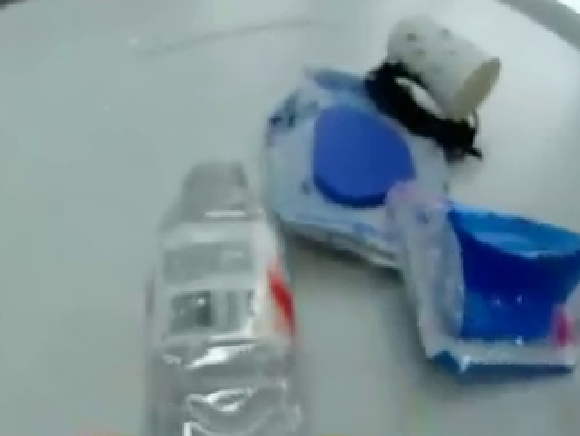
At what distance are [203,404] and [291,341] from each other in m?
0.036

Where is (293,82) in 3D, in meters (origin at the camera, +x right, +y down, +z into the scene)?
(0.007, -0.127, 0.344)

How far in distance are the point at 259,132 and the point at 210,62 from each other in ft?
0.445

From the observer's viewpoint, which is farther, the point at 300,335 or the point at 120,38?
the point at 120,38

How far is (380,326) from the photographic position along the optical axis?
0.595 ft

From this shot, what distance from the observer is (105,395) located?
0.136 metres

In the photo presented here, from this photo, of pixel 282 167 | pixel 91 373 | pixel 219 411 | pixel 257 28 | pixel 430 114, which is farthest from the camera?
pixel 257 28

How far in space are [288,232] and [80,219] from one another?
121 mm

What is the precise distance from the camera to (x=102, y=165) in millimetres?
235

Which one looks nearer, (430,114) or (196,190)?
(196,190)

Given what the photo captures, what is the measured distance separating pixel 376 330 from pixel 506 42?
86.4cm

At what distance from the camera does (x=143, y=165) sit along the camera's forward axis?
239mm

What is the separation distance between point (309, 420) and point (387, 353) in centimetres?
5.1

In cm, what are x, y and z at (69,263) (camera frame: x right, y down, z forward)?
(-11.6, 2.1, 17.9)

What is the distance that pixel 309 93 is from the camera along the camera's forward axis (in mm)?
308

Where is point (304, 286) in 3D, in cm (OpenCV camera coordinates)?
(0.8, 3.4, 19.1)

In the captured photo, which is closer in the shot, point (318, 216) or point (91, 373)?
point (91, 373)

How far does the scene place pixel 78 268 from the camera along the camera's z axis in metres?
0.178

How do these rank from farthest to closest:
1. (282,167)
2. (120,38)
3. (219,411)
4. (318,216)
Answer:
(120,38) > (282,167) > (318,216) > (219,411)

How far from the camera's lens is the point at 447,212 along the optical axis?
0.160 meters

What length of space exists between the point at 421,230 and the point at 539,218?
0.177 m

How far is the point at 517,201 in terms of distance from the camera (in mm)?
280

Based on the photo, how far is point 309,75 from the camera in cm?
32.5
